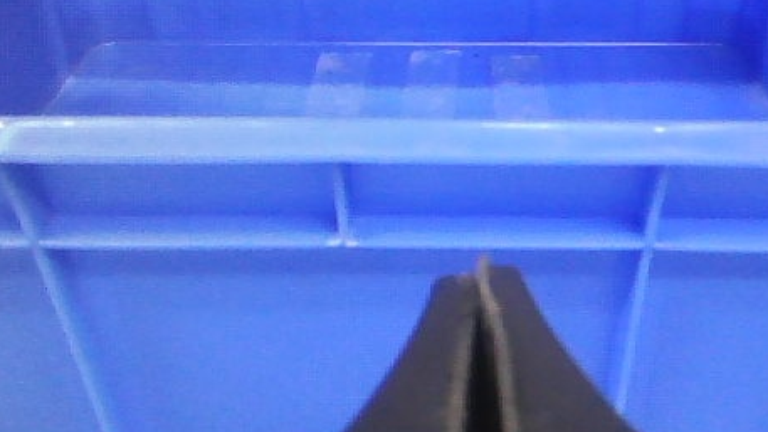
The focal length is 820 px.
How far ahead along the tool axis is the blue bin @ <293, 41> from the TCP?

Looks like 363 millimeters.

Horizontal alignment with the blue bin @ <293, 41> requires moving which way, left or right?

Left for the blue bin @ <293, 41>.

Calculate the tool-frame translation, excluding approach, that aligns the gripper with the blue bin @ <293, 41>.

Shift 100 millimeters left and 60 millimeters down.

